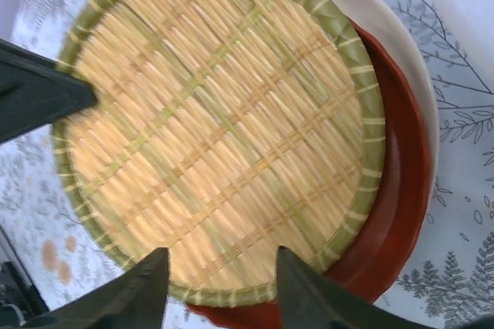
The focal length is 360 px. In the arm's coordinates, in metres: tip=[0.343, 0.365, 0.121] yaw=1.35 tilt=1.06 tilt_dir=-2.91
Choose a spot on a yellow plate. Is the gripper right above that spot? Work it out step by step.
Yellow plate: at (216, 122)
Going straight down, the gripper lands at: (273, 249)
Error right in the picture ~ -0.025 m
Error up in the picture ~ 0.065 m
Picture right, in the arm's axes = (cos(yaw), sin(yaw)) = (cos(1.35), sin(1.35)) = (0.219, 0.976)
Picture up, in the arm's axes = (-sin(yaw), cos(yaw)) = (-0.976, 0.219)
Move = error right * picture right + error up * picture up = -0.025 * (0.219, 0.976) + 0.065 * (-0.976, 0.219) = (-0.069, -0.010) m
New position = tip + move = (0.343, 0.365) + (-0.069, -0.010) = (0.274, 0.355) m
Length of the move = sqrt((-0.069)**2 + (-0.010)**2) = 0.070 m
Lined up (within 0.02 m)? 0.070 >= 0.02, so no
